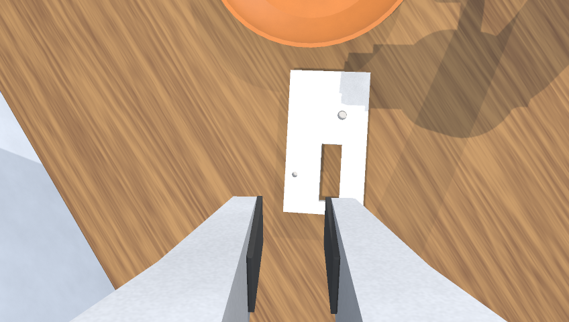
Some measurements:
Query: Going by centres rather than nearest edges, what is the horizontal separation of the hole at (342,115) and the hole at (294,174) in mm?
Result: 69 mm.
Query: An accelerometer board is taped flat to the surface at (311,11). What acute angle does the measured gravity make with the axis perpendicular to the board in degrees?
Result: 0 degrees.
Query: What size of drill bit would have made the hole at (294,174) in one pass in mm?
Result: 5 mm.
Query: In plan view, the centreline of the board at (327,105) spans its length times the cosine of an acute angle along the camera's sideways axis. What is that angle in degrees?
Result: 87 degrees.
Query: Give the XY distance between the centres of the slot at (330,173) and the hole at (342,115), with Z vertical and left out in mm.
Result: 53 mm.
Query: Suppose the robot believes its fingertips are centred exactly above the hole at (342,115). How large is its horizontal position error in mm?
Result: 58 mm.
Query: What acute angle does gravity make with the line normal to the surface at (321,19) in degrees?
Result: 28 degrees.
